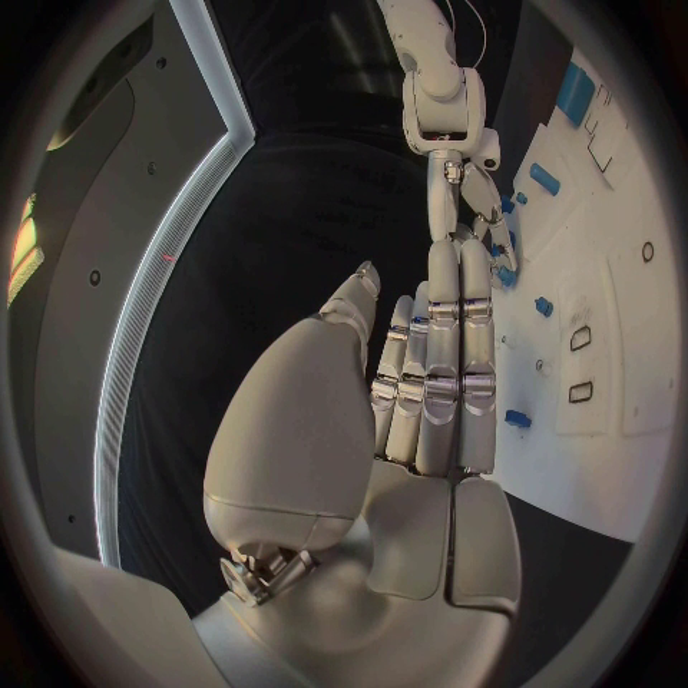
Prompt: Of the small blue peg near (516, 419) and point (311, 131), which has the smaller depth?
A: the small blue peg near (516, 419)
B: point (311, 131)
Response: A: the small blue peg near (516, 419)

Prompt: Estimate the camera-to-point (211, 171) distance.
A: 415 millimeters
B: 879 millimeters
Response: B: 879 millimeters

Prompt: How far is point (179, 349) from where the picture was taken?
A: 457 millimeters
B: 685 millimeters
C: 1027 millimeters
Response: B: 685 millimeters

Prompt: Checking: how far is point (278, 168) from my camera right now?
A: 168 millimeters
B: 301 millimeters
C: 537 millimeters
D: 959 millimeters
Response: D: 959 millimeters

